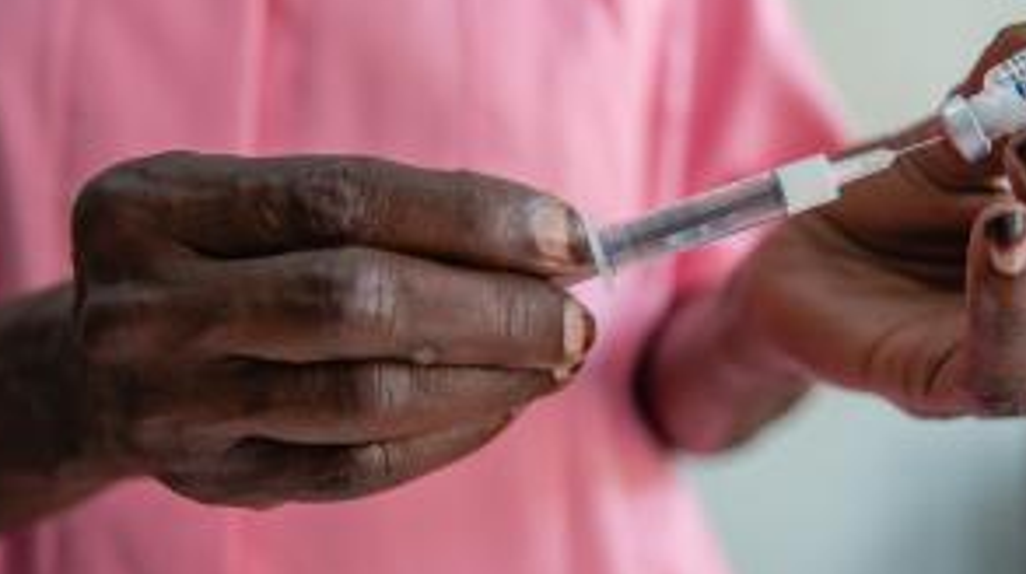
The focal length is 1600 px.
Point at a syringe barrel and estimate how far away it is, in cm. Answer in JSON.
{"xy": [691, 222], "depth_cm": 35.3}
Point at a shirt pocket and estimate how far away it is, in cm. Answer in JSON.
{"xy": [562, 43], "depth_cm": 42.3}
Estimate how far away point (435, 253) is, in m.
0.30
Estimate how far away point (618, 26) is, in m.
0.44
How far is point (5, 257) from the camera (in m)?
0.38
